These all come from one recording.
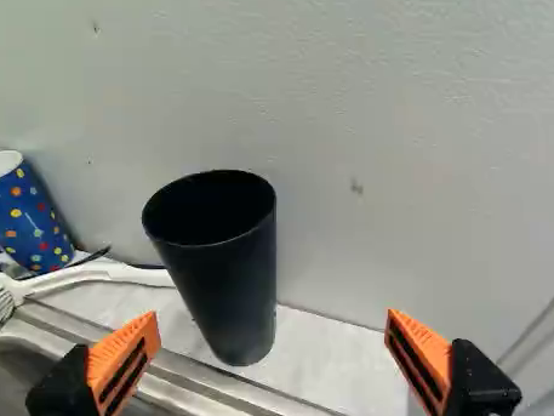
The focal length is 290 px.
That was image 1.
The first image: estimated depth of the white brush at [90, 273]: 34.0 cm
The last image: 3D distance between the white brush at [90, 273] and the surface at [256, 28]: 32.4 cm
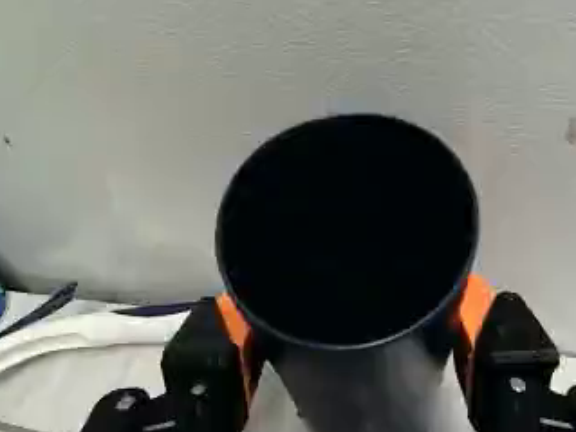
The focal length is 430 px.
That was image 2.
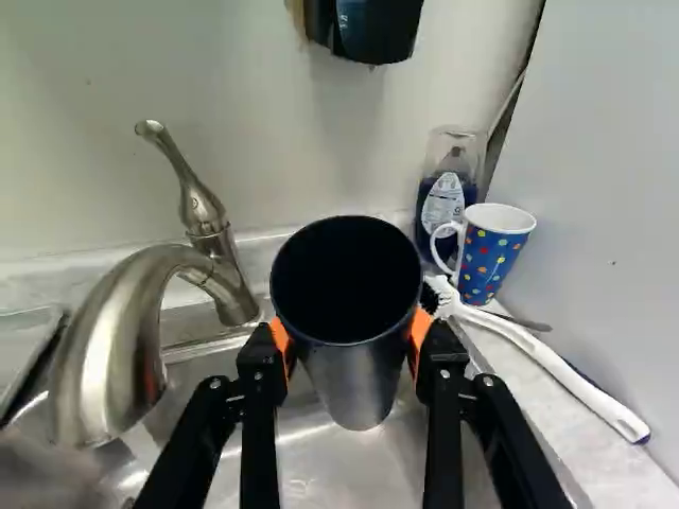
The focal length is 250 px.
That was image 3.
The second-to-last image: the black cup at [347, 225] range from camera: 14.7 cm
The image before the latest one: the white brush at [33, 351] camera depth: 31.0 cm
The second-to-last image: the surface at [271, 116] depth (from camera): 17.8 cm
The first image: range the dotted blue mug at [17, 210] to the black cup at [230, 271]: 30.0 cm
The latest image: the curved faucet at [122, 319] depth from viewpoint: 13.1 cm
